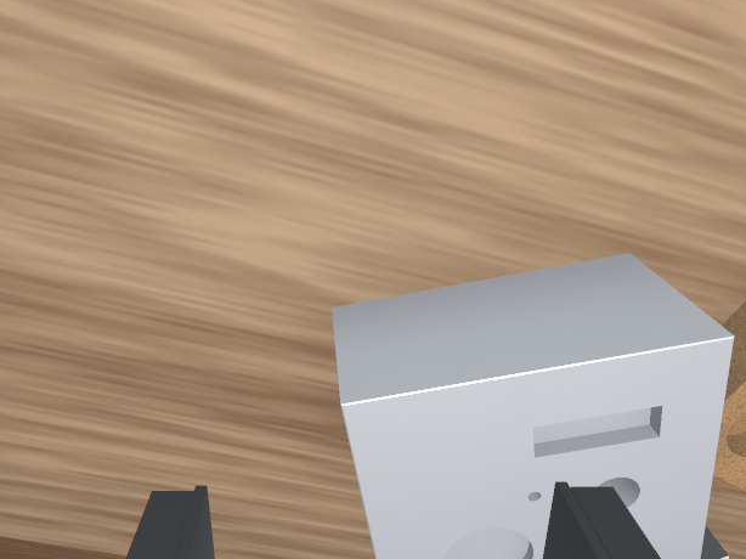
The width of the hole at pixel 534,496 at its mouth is 0.5 centimetres.
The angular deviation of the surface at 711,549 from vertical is 0°.
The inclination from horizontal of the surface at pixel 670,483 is 0°.
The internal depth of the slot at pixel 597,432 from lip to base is 0.6 centimetres.
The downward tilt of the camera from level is 62°.
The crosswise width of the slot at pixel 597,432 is 1.4 centimetres.
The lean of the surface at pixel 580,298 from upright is 0°.
